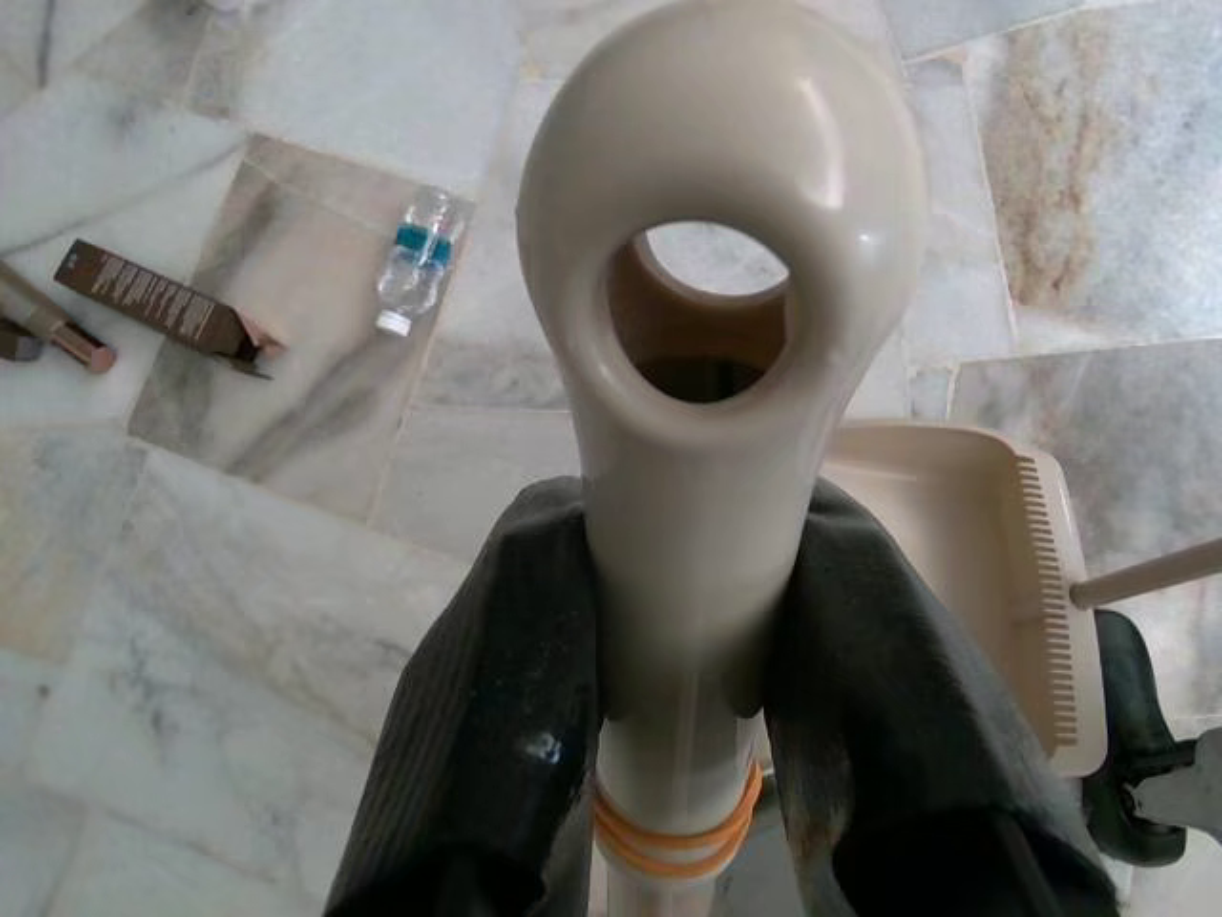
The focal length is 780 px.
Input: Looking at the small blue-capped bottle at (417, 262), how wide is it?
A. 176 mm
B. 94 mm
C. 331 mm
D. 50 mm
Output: D
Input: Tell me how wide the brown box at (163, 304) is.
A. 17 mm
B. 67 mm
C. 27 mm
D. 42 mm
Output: D
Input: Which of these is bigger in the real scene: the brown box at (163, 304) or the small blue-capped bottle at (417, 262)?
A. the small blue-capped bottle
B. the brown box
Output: B
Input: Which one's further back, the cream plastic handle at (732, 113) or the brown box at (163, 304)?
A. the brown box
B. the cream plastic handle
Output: A
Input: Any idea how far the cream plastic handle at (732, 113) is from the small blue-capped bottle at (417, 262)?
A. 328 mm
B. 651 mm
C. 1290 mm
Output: B
